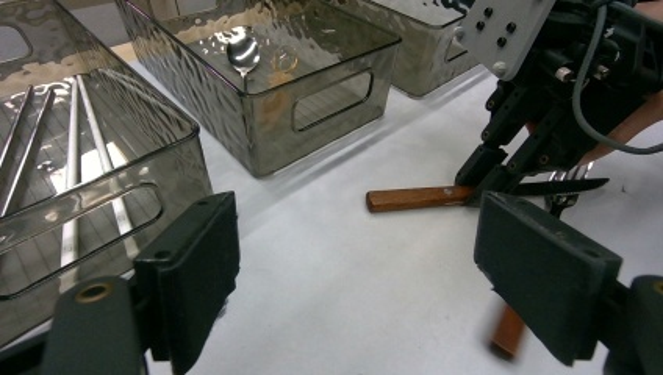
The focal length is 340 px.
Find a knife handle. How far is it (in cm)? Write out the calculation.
Location: (385, 200)
Opposite edges: (366, 202), (469, 195)
Span in pixels = √((469 − 366)² + (202 − 195)²) = 103 px
Real span ≈ 8.0 cm
Depth = focal length × real span ÷ span in pixels = 340 × 8.0 ÷ 103 = 26.4 cm
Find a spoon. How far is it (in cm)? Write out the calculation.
Location: (243, 50)
Opposite edges: (234, 66), (259, 53)
Span in pixels = √((259 − 234)² + (66 − 53)²) = 28 px
Real span ≈ 3.1 cm
Depth = focal length × real span ÷ span in pixels = 340 × 3.1 ÷ 28 = 37.6 cm
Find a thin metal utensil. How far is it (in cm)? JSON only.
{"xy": [52, 92], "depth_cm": 32.6}
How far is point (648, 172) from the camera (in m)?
0.302
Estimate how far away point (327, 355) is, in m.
0.182
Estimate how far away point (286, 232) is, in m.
0.236
